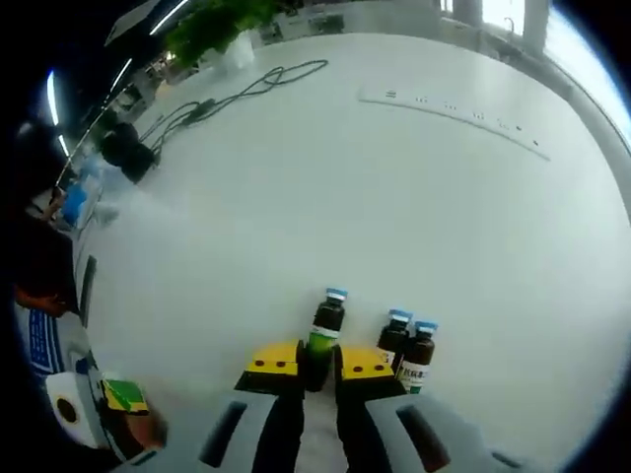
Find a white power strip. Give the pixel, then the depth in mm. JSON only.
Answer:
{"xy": [451, 107], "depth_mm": 197}

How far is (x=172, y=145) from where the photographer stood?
0.300m

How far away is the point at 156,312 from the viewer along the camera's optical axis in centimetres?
15.9

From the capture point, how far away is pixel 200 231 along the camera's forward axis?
18.5 centimetres

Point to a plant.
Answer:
[217, 26]

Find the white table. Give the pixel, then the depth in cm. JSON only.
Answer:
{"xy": [393, 197], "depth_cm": 15.9}

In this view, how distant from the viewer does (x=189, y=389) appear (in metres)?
0.123

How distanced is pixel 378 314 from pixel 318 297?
4.2 centimetres

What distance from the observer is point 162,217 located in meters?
0.213

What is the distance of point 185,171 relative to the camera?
239mm

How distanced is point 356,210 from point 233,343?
14.2cm

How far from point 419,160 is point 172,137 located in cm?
47.8

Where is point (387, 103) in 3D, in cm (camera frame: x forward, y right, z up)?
(21.3, 7.7, 17.5)

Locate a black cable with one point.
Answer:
(203, 108)

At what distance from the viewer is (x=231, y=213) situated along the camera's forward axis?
0.185 meters

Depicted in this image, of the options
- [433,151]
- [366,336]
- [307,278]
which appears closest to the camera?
[366,336]

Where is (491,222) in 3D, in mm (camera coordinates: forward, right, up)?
(134, 137, 17)

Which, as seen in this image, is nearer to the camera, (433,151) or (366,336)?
(366,336)

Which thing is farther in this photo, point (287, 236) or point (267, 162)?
point (267, 162)

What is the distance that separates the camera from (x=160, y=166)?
0.278 m

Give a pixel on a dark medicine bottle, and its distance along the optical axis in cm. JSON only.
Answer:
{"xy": [328, 323], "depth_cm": 10.5}

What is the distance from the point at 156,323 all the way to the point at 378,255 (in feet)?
0.759
